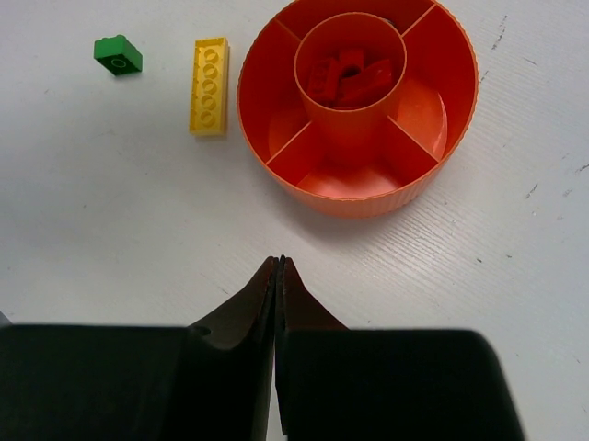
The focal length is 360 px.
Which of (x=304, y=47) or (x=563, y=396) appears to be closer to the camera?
(x=304, y=47)

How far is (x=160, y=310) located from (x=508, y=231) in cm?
29.9

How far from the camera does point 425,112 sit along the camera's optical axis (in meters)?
0.278

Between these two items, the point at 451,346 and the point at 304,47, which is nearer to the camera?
the point at 451,346

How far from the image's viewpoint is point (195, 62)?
34.7 centimetres

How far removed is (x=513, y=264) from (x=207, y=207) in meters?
0.259

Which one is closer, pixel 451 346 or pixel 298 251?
pixel 451 346

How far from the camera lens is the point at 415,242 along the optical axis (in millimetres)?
291

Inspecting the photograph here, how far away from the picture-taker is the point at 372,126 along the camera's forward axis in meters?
0.216

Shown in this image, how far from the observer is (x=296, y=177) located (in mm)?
275

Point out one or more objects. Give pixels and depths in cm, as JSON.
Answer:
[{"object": "red plastic bricks", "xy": [355, 78], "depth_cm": 22.2}]

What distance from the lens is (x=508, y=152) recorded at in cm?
28.8

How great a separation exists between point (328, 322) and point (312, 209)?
231mm

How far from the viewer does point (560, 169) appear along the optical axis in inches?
10.98

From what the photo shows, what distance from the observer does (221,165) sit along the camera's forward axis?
1.096 ft

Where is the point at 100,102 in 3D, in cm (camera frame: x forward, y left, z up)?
(37.2, 20.2, 12.9)

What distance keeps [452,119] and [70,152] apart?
36.3 centimetres

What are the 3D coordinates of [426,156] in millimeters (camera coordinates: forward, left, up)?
(209, -77, 40)
